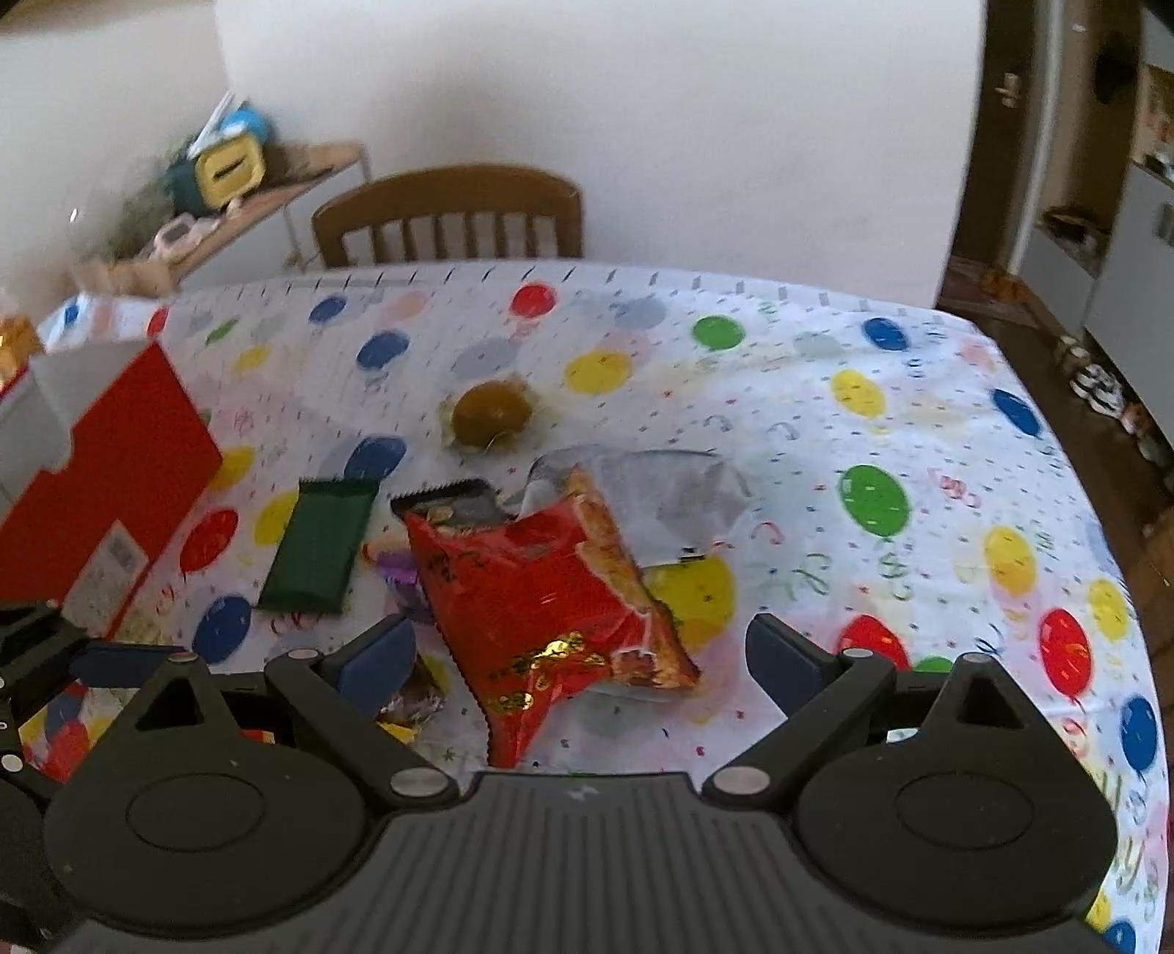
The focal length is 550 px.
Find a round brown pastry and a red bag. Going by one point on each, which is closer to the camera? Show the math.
Round brown pastry: pixel (490, 415), depth ≈ 30.8 cm
Red bag: pixel (544, 588), depth ≈ 18.4 cm
Comparison: 18.4 < 30.8
Answer: red bag
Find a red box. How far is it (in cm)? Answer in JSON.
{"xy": [111, 470], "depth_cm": 23.5}
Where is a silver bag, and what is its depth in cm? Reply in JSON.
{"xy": [661, 492], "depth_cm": 25.5}
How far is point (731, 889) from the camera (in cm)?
3.9
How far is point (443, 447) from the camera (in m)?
0.324
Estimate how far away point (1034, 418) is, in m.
0.313
